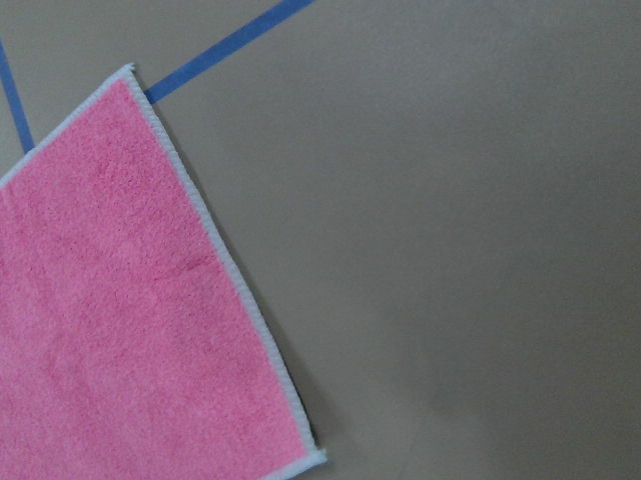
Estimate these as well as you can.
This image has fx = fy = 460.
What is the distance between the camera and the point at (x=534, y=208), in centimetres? Around 20 centimetres.
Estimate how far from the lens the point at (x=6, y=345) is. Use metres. Looks like 0.30 metres.
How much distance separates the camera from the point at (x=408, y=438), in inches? The point at (x=408, y=438) sits about 8 inches away.
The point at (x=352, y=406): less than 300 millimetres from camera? yes
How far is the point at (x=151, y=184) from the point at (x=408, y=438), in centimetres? About 19 centimetres apart.
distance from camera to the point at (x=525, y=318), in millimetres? I'd say 199 millimetres.
